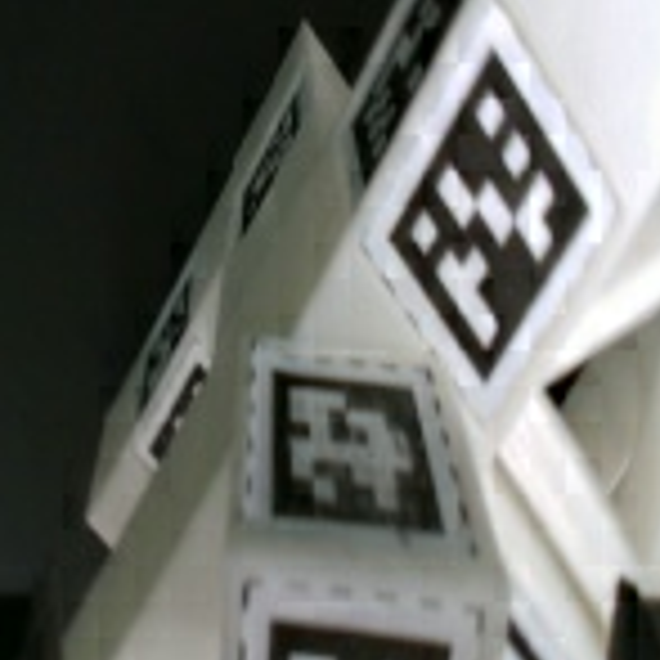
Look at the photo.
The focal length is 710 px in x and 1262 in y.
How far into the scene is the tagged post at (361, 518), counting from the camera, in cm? 8.0 cm
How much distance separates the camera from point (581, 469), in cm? 12.1 cm
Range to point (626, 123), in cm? 9.7 cm
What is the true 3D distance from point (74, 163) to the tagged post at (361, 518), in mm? 142 mm
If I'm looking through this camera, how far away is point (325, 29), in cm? 19.1 cm
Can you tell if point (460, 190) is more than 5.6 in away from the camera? No
